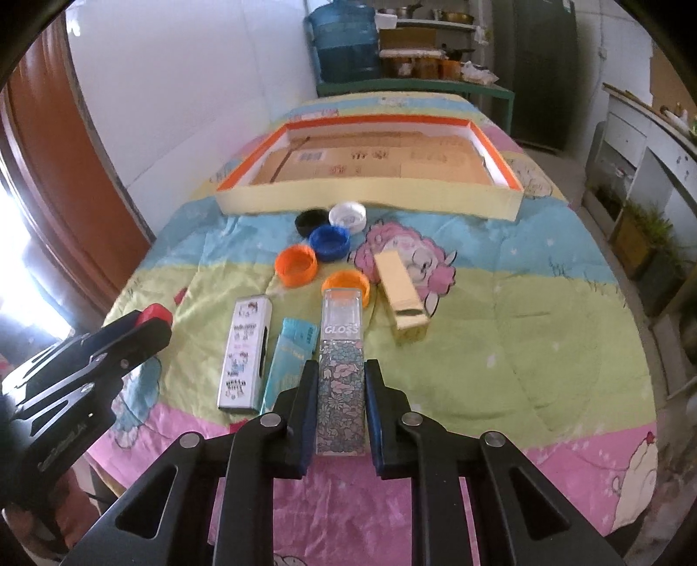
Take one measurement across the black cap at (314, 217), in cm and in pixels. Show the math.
True size ~ 3.1 cm
Edges: (296, 229), (327, 210)
Apparent size = sqrt((327 - 296)**2 + (229 - 210)**2) = 36 px
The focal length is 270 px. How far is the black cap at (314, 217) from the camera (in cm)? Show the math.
Depth = focal length * true size / apparent size = 270 * 3.1 / 36 = 23.2 cm
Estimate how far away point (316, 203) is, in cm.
23.5
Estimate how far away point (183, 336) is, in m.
0.18
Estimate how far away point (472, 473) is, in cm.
6.2
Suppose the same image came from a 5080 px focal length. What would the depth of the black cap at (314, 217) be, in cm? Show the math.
Depth = focal length * true size / apparent size = 5080 * 3.1 / 36 = 437.4 cm
